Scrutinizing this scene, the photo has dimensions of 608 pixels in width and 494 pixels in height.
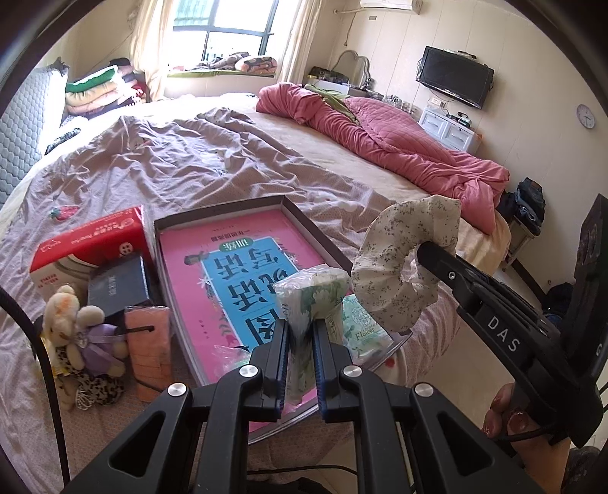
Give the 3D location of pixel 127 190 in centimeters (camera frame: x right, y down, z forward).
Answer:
(-36.2, -15.6, 36.6)

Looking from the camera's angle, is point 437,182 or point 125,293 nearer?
point 125,293

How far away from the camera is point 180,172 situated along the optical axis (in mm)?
448

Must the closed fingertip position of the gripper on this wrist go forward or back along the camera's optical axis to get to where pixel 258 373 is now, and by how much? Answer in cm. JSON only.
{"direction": "back", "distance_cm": 5.7}

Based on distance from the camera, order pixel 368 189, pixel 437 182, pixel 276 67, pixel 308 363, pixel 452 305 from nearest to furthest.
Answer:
pixel 308 363 → pixel 452 305 → pixel 368 189 → pixel 437 182 → pixel 276 67

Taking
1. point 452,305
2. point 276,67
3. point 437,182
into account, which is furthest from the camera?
point 276,67

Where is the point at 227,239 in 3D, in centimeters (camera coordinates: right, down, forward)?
(-10.8, -3.9, 32.6)

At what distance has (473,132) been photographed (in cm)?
129.4

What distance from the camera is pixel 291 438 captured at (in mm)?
179

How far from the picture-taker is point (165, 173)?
44.4 centimetres

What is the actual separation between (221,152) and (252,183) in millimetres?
209

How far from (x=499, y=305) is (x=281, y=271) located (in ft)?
0.851

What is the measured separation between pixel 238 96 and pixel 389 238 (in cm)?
185.1

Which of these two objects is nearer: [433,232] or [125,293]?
[433,232]

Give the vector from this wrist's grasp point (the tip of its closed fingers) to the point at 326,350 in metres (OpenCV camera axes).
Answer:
(0.010, 0.000, -0.041)

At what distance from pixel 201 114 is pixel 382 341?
37.14 inches

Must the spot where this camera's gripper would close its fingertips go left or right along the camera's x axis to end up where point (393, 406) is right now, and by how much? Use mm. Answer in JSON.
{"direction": "right", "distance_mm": 30}

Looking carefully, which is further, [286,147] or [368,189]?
[286,147]

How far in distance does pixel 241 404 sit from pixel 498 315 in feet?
0.351

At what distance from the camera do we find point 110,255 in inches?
7.57

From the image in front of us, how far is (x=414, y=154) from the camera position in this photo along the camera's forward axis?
0.721 meters

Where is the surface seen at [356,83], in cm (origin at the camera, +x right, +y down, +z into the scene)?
(83.7, -280.6, 269.7)

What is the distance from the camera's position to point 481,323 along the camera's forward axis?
0.082 meters

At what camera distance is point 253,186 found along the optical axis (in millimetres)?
434

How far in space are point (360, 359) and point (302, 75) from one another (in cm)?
330.2

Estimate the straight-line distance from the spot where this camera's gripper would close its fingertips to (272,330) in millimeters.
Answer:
125

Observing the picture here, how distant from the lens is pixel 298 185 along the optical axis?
0.506 metres
